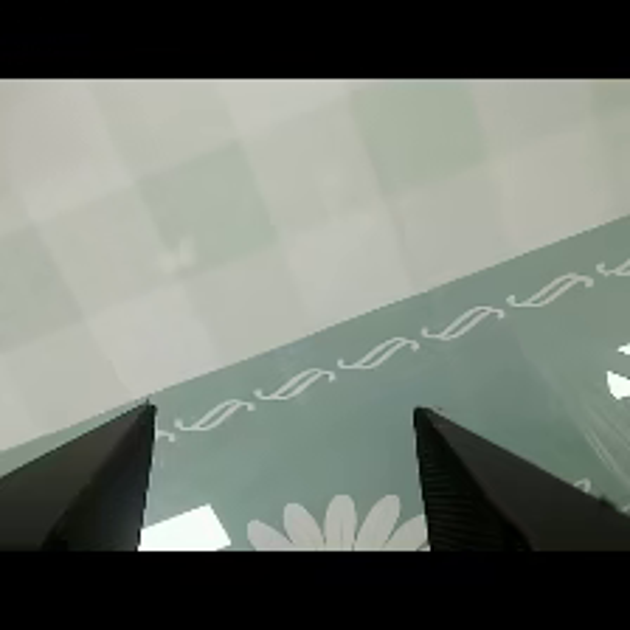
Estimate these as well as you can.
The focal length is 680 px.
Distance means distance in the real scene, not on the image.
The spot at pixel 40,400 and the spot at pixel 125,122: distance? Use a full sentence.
From the spot at pixel 40,400 to the spot at pixel 125,122 it is 11.4 centimetres.
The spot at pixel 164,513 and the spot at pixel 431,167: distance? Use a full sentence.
From the spot at pixel 164,513 to the spot at pixel 431,167 it is 18.0 centimetres.
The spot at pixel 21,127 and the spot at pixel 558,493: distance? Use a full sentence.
From the spot at pixel 21,127 to the spot at pixel 558,493 it is 20.9 centimetres.
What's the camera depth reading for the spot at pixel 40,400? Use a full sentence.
The distance between the lens and the spot at pixel 40,400 is 26.7 centimetres.
